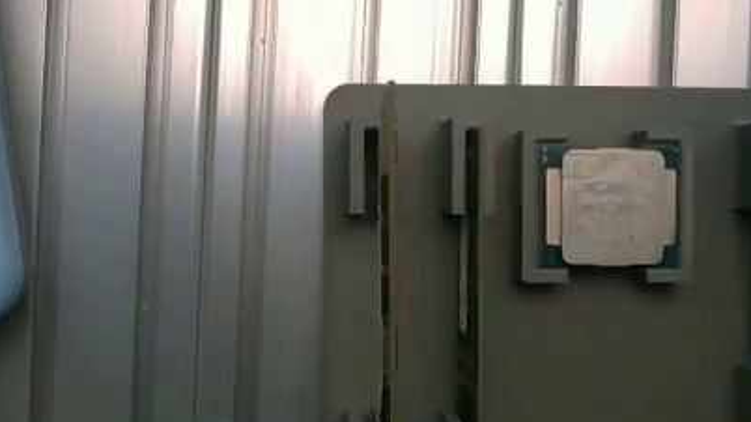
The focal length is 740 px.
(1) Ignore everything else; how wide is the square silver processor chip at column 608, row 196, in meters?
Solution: 0.048 meters
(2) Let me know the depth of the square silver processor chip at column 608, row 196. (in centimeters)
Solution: 26.9 centimeters
